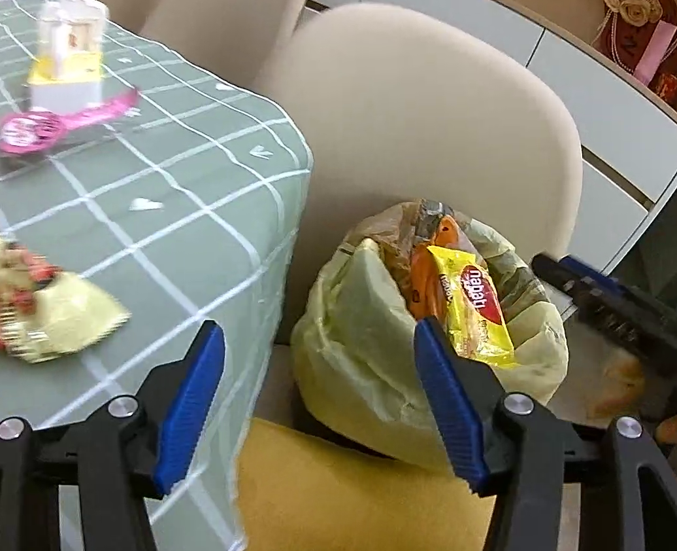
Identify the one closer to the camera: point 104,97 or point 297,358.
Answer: Point 104,97 is closest.
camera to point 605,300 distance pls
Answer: Somewhere near 18.5 cm.
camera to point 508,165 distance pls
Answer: The camera is 39.1 cm from point 508,165.
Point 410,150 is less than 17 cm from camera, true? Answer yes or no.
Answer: no
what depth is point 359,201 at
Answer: Close to 39.8 cm.
